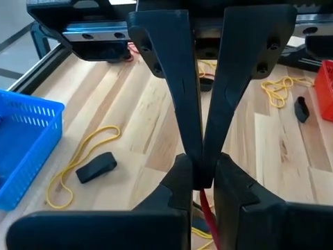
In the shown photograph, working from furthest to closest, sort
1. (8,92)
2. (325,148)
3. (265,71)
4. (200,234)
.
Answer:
(325,148), (8,92), (200,234), (265,71)

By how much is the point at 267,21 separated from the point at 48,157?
33.7cm

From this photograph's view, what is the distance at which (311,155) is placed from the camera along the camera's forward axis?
0.375 meters

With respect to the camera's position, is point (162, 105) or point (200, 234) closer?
point (200, 234)

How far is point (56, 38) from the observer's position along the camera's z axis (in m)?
0.134

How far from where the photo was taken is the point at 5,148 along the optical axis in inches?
13.12

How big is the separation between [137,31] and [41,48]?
20.76 inches

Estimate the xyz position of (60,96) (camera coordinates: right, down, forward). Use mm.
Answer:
(-191, -52, 417)

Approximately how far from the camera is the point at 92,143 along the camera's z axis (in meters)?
0.357

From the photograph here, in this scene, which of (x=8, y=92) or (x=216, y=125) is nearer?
(x=216, y=125)

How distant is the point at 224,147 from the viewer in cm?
37.2

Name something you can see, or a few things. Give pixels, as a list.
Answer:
- red strand [204, 208]

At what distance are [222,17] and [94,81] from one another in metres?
0.389

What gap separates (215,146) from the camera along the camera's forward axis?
96 mm

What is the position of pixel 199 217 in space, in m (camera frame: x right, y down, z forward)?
(0.043, 0.120, 0.291)

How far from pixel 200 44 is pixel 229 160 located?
6.4cm

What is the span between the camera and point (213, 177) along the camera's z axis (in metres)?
0.085

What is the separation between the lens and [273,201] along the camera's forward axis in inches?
2.37
